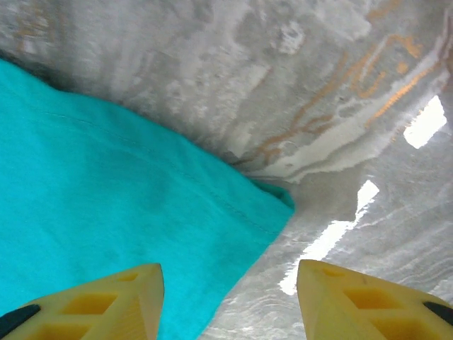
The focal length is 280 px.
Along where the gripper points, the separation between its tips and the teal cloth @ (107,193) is 35 mm.
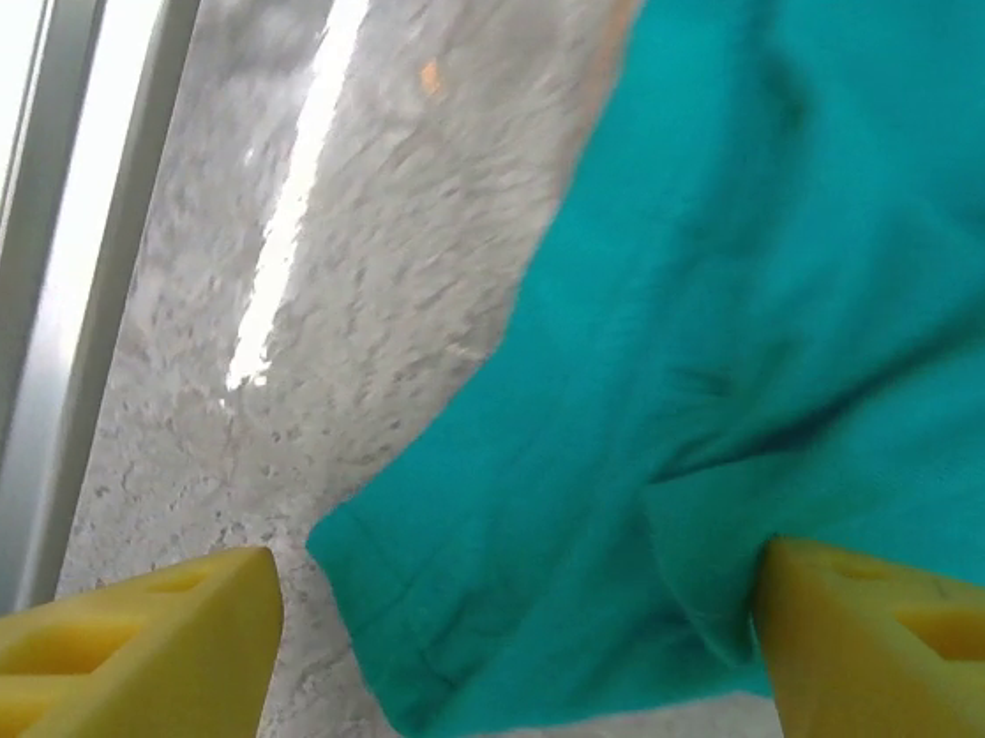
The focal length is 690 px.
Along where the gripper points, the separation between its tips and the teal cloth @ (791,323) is 20 mm.
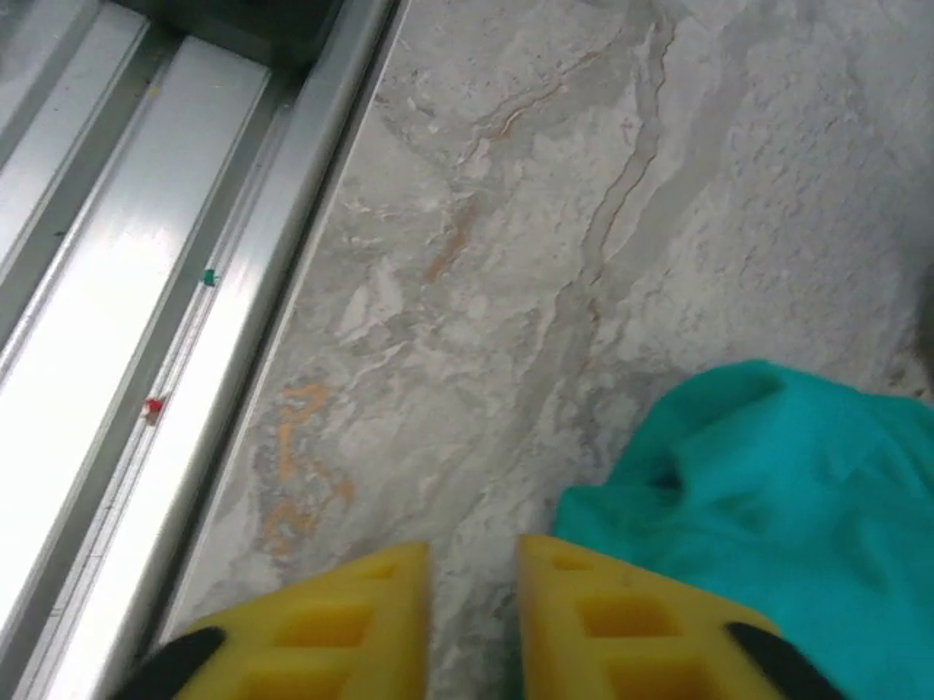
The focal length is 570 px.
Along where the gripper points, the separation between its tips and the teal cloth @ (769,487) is 20 mm.
